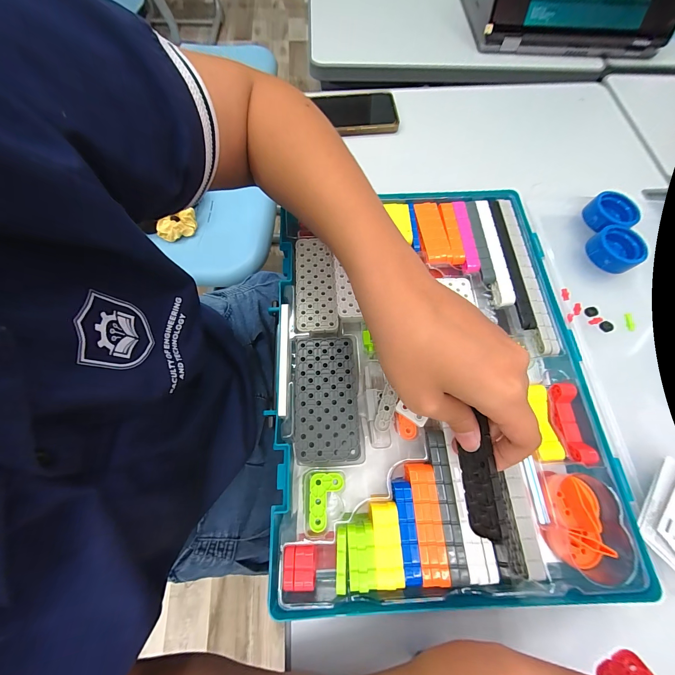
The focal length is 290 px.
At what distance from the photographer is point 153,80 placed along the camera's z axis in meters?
0.164

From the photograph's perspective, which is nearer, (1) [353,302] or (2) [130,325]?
(2) [130,325]

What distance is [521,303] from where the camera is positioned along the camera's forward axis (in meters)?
0.263

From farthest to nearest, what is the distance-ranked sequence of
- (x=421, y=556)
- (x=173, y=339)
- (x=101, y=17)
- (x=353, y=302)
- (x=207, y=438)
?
(x=207, y=438) → (x=353, y=302) → (x=173, y=339) → (x=421, y=556) → (x=101, y=17)

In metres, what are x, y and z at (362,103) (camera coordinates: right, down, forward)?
(0.038, -0.355, 0.437)

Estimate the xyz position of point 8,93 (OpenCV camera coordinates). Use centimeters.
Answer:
(-13.0, -9.7, 11.4)

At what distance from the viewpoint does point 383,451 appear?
25.7 cm

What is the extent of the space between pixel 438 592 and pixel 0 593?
0.223 metres

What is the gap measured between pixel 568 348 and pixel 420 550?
0.665 feet

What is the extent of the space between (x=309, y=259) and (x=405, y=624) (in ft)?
1.007

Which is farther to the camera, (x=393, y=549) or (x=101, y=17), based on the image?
(x=393, y=549)

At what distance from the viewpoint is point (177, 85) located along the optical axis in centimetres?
17.9

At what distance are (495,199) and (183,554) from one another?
0.546 meters

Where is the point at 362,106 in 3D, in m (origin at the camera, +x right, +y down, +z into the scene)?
(0.038, -0.354, 0.443)

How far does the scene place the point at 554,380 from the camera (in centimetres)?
24.1

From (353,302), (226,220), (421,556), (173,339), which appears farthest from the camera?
(226,220)

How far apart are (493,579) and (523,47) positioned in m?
0.661

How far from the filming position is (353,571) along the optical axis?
0.636 ft

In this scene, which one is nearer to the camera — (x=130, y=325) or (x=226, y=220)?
(x=130, y=325)

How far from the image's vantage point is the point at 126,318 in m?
0.196

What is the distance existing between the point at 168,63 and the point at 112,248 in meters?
0.124

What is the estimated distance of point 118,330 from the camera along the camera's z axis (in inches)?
7.38

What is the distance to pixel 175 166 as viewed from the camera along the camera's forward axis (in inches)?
7.21
